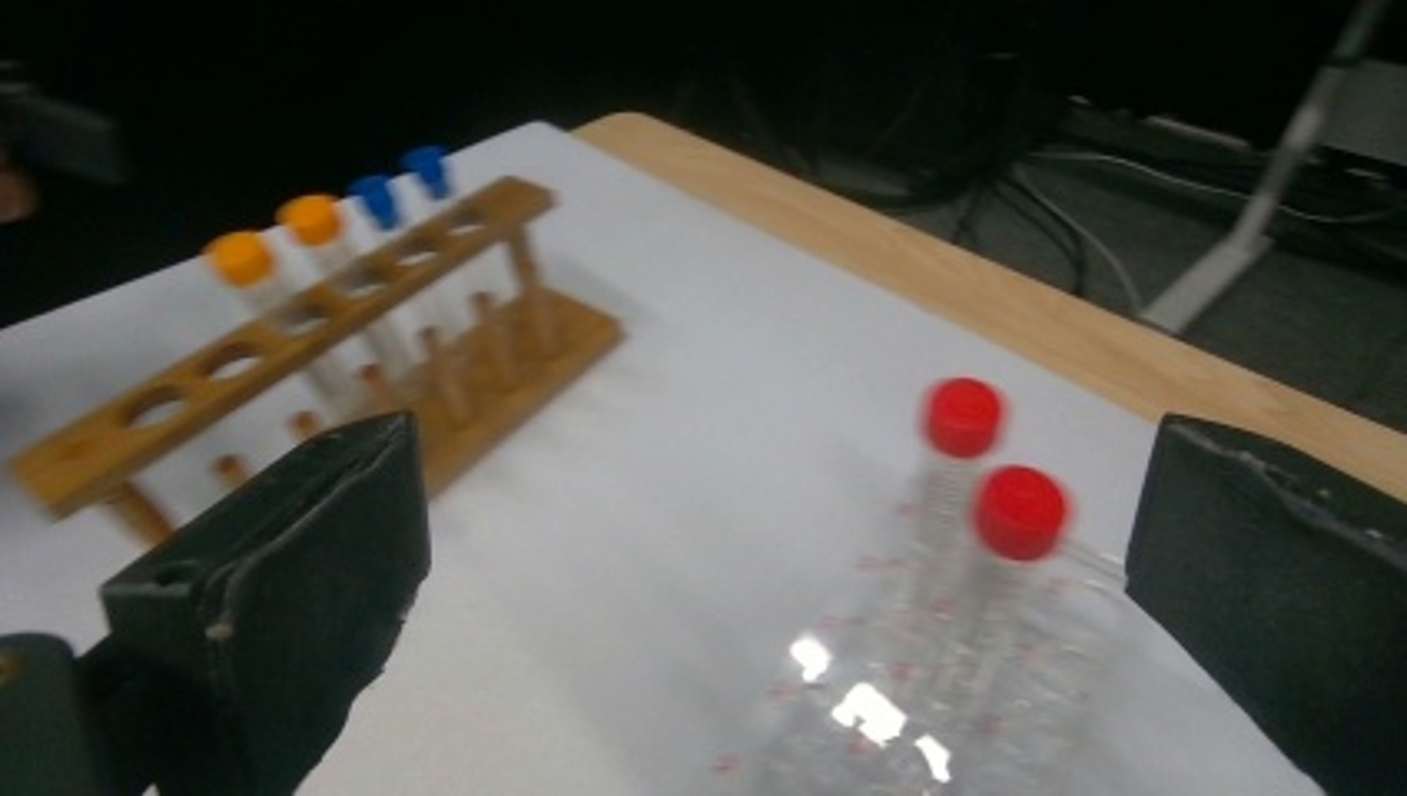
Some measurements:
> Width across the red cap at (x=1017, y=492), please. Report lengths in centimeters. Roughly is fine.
2cm
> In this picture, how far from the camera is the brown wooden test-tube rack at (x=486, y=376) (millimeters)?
371mm
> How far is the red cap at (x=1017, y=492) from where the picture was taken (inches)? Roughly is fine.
7in
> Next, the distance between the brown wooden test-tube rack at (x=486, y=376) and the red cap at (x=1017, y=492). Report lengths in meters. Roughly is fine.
0.28m
